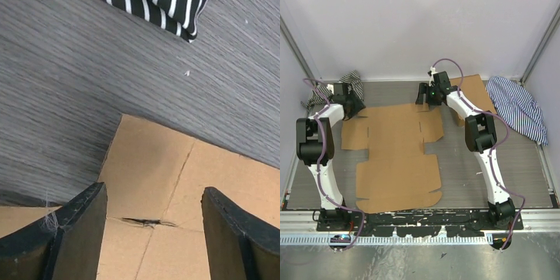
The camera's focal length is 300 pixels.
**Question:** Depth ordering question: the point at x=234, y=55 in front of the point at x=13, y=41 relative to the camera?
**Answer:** nope

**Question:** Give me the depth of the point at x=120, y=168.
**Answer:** roughly 0.177 m

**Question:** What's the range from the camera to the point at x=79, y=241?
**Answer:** roughly 0.098 m

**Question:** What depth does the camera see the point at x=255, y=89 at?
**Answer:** roughly 0.204 m

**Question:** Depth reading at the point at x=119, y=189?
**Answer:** roughly 0.178 m

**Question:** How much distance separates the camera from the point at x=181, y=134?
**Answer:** roughly 0.188 m

